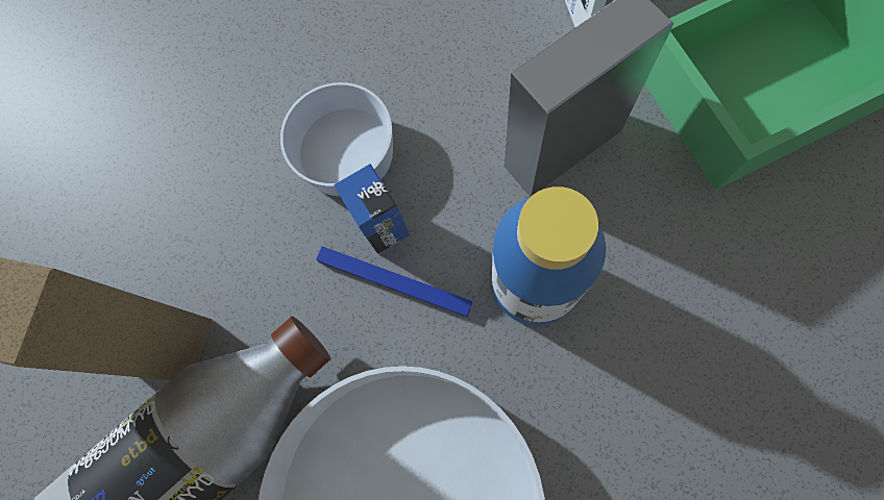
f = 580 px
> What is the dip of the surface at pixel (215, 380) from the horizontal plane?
approx. 33°
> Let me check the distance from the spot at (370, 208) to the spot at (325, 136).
approx. 3.5 in
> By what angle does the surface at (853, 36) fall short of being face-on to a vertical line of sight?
approx. 90°
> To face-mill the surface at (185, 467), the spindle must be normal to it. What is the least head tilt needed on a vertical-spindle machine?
approx. 27°
